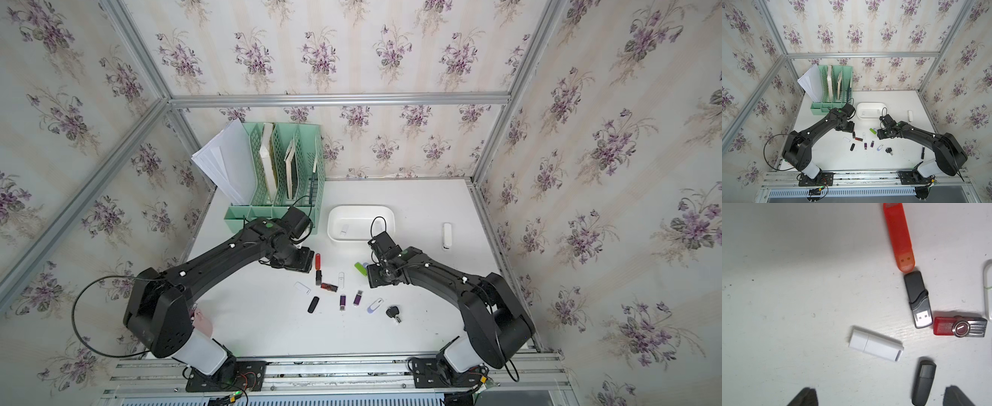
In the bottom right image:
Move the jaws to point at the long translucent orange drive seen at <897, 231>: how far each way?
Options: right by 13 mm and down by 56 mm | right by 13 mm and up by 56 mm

right by 13 mm and up by 56 mm

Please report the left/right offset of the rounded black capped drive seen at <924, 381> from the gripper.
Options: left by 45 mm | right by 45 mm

right by 45 mm

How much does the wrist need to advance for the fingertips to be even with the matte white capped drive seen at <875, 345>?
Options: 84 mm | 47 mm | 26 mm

84 mm

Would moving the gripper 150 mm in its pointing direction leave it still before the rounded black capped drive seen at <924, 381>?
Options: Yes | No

No

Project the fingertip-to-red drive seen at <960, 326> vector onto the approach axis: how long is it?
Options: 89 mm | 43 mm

89 mm

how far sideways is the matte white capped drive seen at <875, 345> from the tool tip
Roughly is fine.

left by 8 mm

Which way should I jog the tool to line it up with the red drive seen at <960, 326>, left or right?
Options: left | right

right

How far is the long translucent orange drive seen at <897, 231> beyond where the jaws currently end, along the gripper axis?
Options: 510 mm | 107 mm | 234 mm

107 mm

